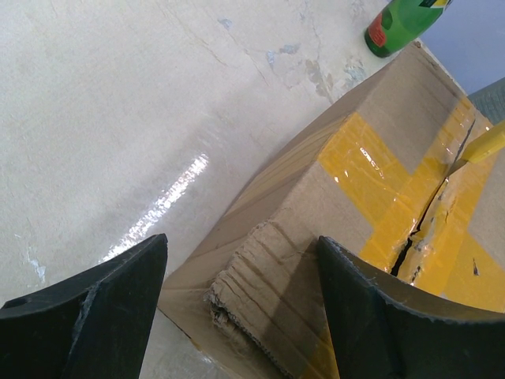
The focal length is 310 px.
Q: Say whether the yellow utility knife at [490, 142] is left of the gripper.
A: no
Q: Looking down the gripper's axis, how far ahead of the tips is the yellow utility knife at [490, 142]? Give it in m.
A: It's 0.064 m.
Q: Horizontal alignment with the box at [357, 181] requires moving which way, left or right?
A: My answer: right.
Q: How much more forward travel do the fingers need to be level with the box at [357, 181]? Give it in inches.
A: The box at [357, 181]: 1.4 in.
